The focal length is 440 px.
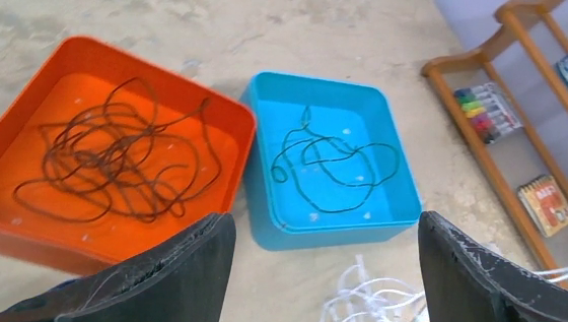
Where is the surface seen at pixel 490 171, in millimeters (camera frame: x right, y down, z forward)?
(314, 16, 627)

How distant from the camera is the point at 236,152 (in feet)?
1.590

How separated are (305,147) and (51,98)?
0.261 metres

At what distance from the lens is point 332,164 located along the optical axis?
534mm

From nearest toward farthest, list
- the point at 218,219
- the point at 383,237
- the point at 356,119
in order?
the point at 218,219
the point at 383,237
the point at 356,119

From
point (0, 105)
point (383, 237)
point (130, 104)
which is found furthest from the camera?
point (383, 237)

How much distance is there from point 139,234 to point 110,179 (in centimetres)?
5.7

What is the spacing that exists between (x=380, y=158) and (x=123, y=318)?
49.7 cm

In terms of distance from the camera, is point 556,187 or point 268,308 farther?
point 556,187

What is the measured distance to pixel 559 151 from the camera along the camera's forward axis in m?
0.729

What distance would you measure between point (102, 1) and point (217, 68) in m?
0.142

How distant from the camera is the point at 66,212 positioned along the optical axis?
391 mm

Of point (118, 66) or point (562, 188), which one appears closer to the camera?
point (118, 66)

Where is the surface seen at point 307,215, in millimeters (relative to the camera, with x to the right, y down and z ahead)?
(28, 60, 484)

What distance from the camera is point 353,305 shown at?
0.458 metres

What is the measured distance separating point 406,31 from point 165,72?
18.83 inches

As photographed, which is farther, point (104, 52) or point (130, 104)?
point (130, 104)

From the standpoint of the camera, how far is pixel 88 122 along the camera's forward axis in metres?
0.437

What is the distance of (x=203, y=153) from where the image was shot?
46.8cm

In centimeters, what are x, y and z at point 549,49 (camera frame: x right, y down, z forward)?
(43.8, -18.4, 65.9)

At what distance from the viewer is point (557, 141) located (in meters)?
0.728

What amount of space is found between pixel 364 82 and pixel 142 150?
0.334m

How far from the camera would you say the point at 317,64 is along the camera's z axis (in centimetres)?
61.2
